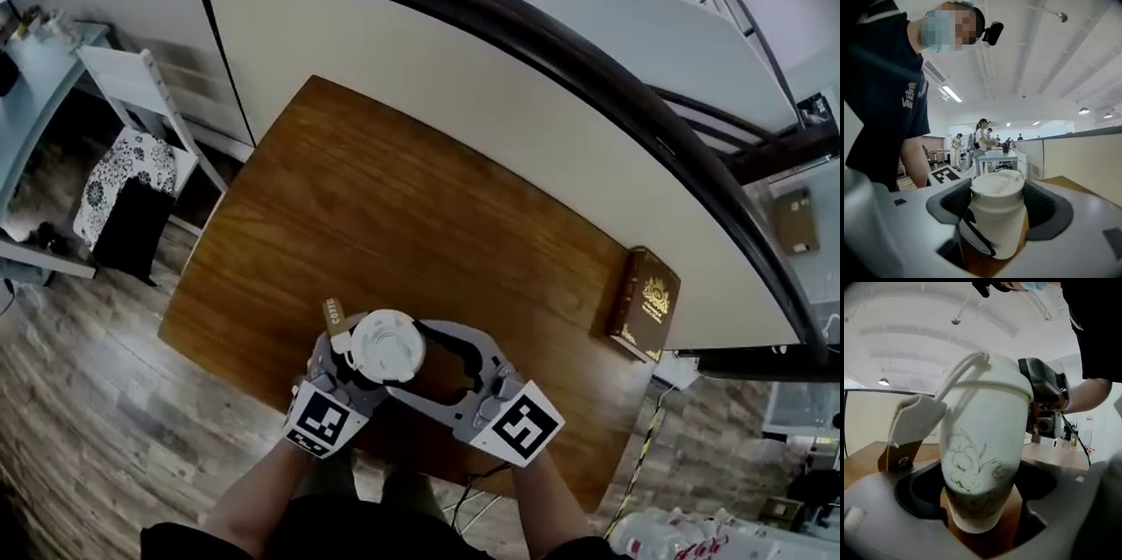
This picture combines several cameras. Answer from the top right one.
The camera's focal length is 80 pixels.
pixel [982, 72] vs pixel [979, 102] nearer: pixel [982, 72]
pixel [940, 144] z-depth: 14.9 feet
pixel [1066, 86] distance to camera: 7.4 feet
